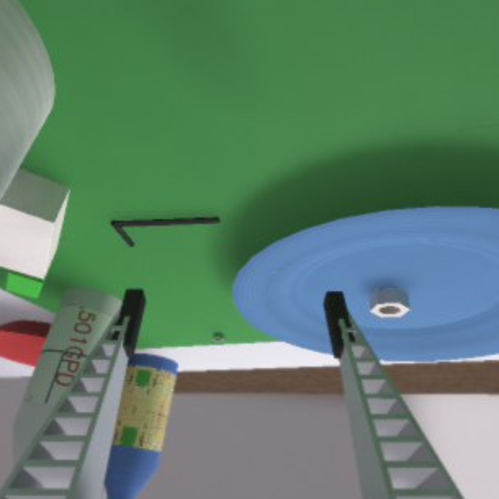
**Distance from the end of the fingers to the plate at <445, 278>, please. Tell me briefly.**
The fingertips are 13.1 centimeters from the plate at <445, 278>.

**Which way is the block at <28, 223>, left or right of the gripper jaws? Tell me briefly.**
Should be left.

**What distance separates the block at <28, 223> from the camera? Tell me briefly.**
Roughly 17.3 centimeters from the viewpoint.

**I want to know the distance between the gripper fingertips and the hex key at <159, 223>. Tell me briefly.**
Estimated at 7.7 centimeters.

